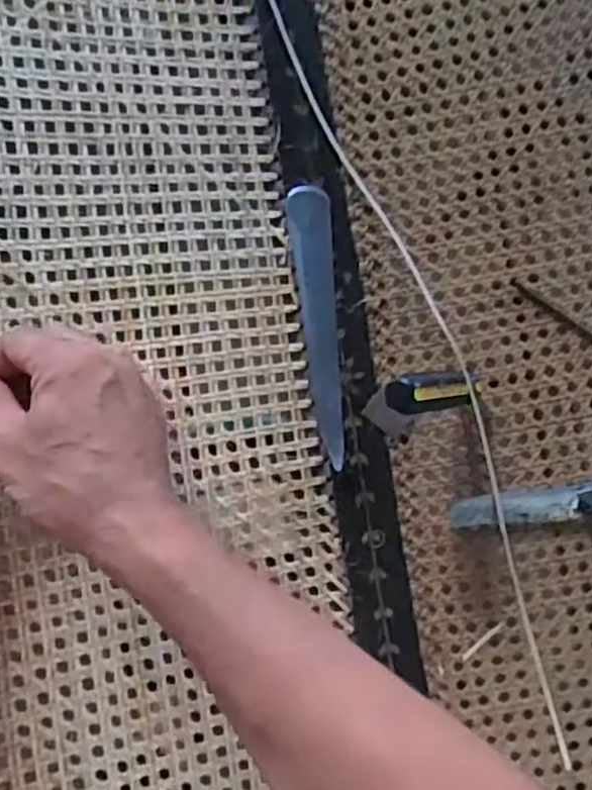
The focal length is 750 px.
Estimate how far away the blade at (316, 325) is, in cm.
50.1
